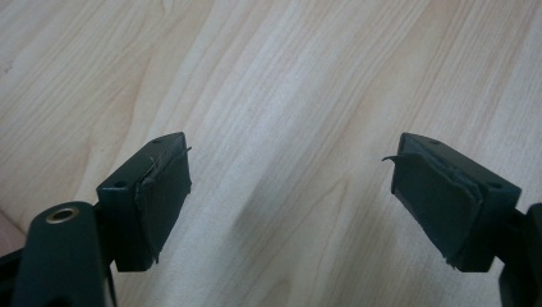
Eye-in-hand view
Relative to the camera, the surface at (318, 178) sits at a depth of 13cm.
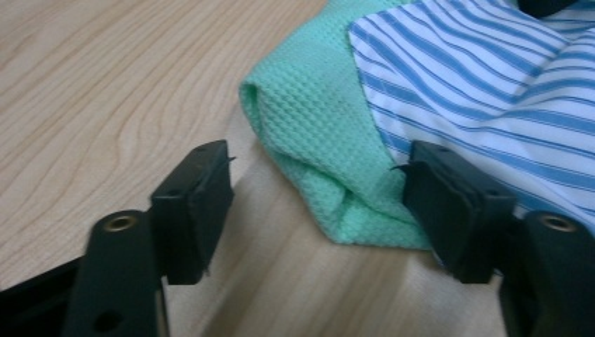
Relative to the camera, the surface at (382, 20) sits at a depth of 11cm.
